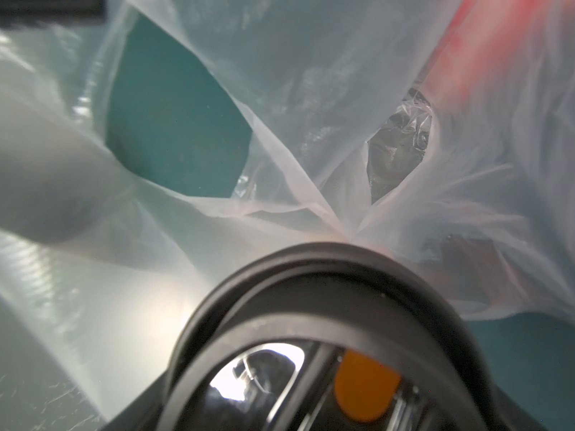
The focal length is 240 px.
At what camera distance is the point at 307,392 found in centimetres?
6.5

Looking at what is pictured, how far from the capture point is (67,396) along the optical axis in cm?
32.7

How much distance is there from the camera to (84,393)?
1.052ft

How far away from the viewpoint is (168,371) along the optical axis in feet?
0.217

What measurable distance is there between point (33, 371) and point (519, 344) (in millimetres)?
553

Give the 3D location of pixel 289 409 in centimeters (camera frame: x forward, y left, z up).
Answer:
(6.3, -0.1, -4.6)

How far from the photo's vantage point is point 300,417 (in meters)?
0.061

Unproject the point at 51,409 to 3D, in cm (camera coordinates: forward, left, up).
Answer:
(33.1, 28.2, -21.9)

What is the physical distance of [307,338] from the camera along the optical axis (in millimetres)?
56

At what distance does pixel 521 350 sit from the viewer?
0.202 m

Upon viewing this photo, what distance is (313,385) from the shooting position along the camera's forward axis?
64 mm

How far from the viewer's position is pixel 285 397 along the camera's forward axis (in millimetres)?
66

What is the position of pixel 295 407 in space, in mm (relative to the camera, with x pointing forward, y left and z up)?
(63, -3, -46)
